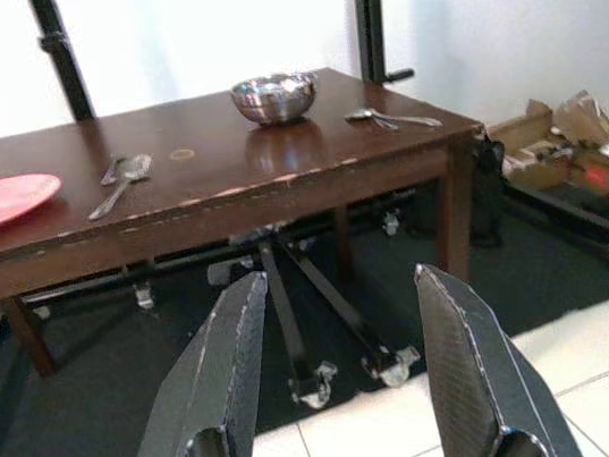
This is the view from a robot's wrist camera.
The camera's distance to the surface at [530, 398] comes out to 0.071m.
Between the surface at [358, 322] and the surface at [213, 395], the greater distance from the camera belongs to the surface at [358, 322].
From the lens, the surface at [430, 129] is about 0.688m away.
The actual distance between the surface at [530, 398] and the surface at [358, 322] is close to 1.041m.
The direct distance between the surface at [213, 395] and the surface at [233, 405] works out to 0.004m.
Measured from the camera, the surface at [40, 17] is 1.099m away.
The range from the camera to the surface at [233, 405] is 0.074m.
